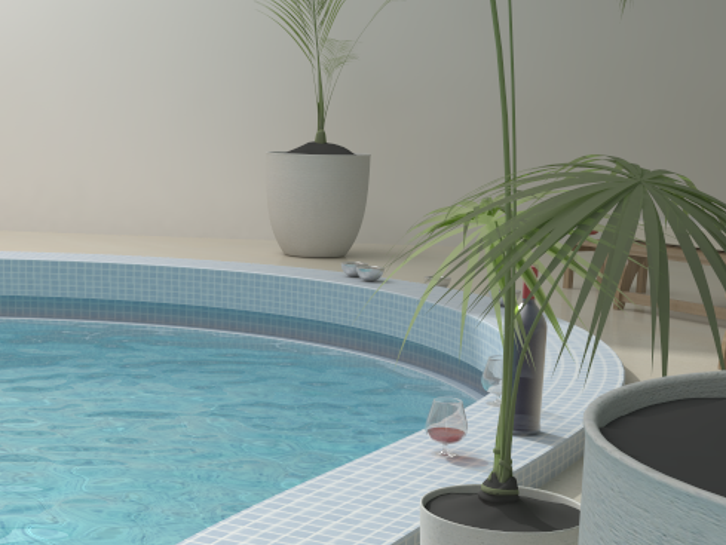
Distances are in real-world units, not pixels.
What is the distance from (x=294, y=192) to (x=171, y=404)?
10.5 feet

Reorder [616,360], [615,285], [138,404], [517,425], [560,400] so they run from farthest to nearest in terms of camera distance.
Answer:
1. [138,404]
2. [616,360]
3. [560,400]
4. [517,425]
5. [615,285]

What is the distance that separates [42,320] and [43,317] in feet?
0.34

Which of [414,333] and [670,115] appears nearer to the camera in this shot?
[414,333]

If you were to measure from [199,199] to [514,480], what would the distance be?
7.63 m

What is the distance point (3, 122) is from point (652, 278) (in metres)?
8.46

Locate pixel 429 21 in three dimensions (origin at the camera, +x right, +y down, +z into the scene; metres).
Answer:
(0.44, -1.69, 9.20)

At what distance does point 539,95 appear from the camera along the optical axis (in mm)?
9241

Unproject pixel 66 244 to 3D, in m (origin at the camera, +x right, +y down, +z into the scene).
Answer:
(-1.97, -0.19, 8.66)

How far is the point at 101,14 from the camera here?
9.26 metres

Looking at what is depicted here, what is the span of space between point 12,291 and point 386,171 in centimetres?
317

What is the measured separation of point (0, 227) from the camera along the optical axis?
31.1ft

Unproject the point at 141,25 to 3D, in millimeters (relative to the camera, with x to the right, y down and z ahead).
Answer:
(-1552, -1725, 9269)

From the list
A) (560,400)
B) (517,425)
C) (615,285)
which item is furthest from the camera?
(560,400)

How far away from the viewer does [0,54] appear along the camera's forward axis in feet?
30.6

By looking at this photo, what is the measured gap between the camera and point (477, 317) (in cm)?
552

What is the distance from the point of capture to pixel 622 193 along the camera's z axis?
1.60m

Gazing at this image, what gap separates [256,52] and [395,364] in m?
3.74

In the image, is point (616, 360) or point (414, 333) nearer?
point (616, 360)

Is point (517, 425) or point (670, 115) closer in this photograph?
point (517, 425)

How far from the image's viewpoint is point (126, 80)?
9317 mm

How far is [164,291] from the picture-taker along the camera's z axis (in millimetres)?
6997

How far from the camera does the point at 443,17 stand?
30.2 ft
